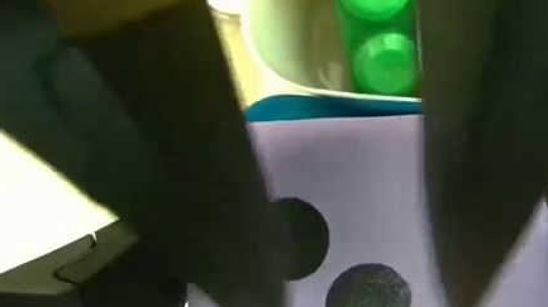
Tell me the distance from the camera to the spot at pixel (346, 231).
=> 77 millimeters
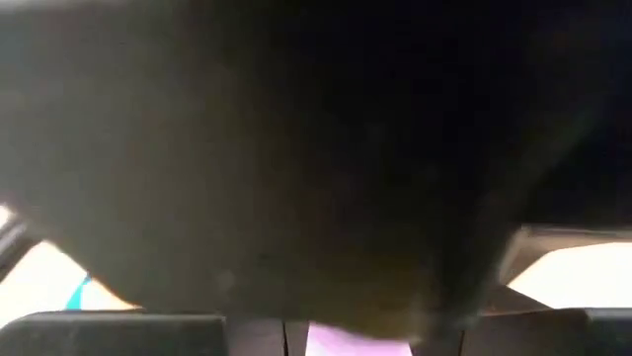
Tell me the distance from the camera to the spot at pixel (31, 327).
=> 36 millimeters
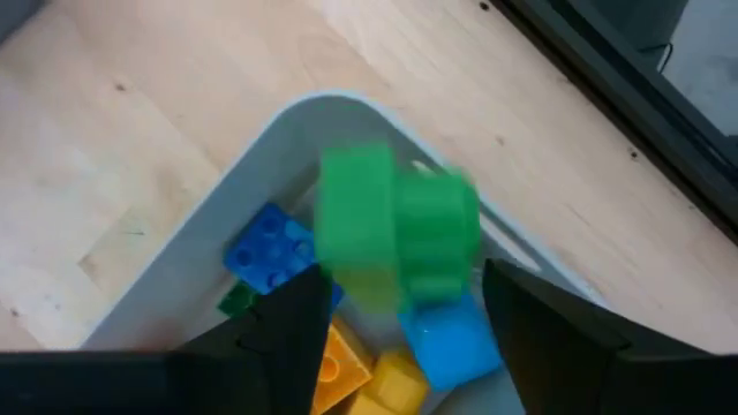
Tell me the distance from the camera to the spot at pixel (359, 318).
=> 181 millimeters
